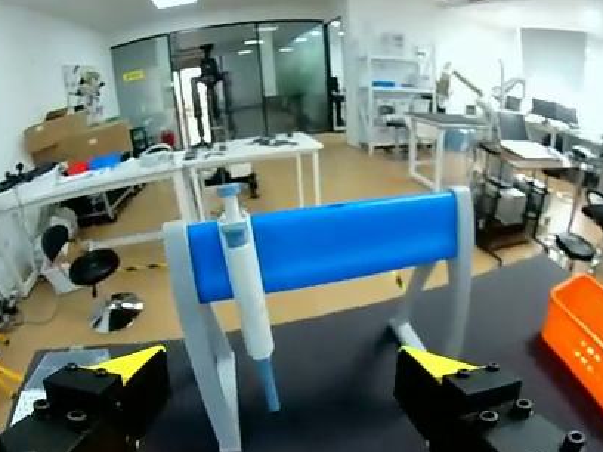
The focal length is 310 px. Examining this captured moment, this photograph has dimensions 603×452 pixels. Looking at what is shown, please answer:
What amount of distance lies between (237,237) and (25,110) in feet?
11.359

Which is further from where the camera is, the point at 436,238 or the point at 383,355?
the point at 383,355

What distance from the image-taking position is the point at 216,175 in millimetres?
3132

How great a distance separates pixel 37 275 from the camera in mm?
1864

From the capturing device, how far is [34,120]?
2.235 m

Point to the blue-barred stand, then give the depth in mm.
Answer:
[339, 242], 275 mm

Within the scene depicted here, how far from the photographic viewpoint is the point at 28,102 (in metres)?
2.096

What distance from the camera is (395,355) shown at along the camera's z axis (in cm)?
43.5

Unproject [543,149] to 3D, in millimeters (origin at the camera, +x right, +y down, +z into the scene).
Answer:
(1801, -576, 1771)

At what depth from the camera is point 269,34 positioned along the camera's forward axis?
4906 millimetres

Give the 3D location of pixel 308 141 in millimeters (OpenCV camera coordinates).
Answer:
(45, -525, 1896)

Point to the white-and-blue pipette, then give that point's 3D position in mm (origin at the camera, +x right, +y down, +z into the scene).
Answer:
(243, 284), at (-44, 44, 231)

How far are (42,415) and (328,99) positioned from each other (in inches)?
240.94

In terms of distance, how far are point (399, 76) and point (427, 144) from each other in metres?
1.121

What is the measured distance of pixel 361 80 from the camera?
167.46 inches

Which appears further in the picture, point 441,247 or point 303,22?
point 303,22

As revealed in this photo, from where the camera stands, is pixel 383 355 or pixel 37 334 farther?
pixel 37 334

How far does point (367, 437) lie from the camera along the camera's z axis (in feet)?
1.040

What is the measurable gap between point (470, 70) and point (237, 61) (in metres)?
4.113
